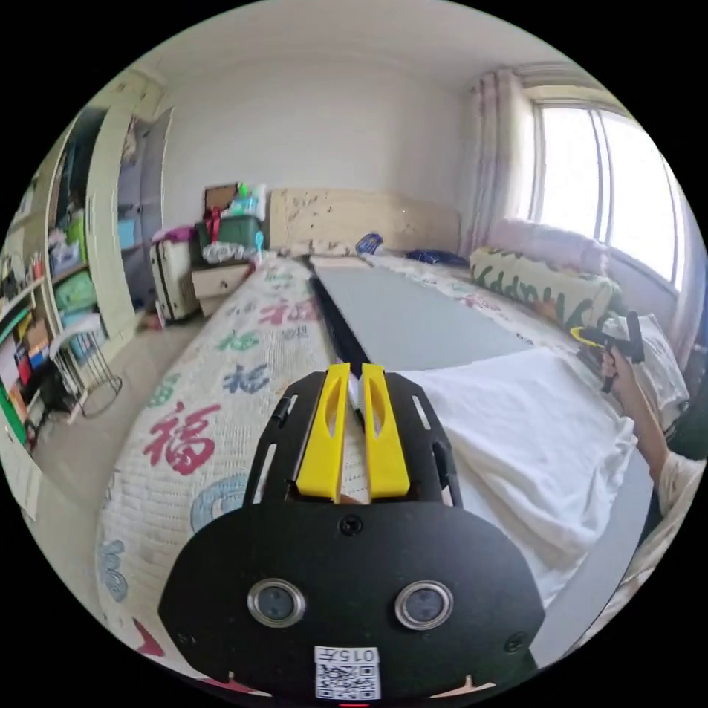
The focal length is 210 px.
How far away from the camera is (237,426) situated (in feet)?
0.832

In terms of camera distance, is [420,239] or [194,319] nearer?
[194,319]

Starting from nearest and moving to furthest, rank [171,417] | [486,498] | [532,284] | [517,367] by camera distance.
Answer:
[486,498]
[171,417]
[517,367]
[532,284]

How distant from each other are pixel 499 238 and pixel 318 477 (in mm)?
1794

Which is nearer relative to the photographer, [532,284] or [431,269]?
[532,284]

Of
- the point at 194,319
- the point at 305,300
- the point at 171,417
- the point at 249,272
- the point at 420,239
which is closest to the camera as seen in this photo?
the point at 171,417

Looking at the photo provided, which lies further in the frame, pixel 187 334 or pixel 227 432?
pixel 187 334

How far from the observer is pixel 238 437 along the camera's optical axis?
0.781 feet

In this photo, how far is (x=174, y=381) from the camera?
0.311 m

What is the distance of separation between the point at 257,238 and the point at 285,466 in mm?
1817

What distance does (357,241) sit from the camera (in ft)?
6.386

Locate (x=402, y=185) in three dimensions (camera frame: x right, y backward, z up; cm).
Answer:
(50.9, -179.5, 181.7)

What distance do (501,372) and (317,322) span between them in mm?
436

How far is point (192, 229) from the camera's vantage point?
1.317 metres

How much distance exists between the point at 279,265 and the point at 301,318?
95.4cm

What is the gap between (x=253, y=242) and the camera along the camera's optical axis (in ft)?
4.826

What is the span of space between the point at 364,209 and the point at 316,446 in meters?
2.322

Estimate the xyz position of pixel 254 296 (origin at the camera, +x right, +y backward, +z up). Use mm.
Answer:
(-386, -745, 226)

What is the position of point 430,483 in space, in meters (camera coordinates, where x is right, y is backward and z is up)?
(0.025, -0.059, -0.043)

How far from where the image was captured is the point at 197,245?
4.680 ft

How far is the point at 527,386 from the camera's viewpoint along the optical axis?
1.030 feet

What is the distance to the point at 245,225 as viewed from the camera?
141.3 cm

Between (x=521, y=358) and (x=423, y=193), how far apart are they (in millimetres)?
2353
